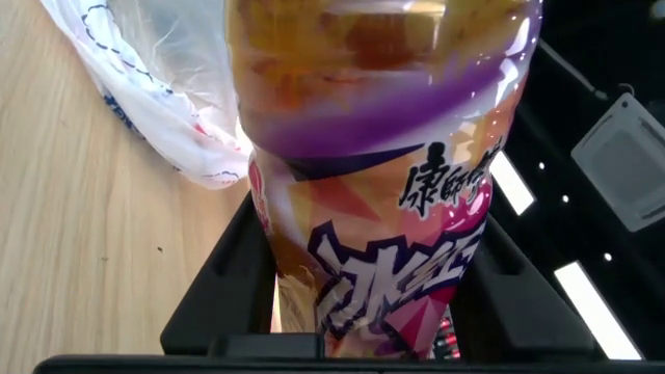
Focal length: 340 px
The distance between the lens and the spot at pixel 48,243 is 16.9cm.
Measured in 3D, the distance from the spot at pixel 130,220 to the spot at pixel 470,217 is 24.2cm.
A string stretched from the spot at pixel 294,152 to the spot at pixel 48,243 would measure 17.2cm.
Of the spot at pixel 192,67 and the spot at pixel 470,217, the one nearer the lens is the spot at pixel 470,217.
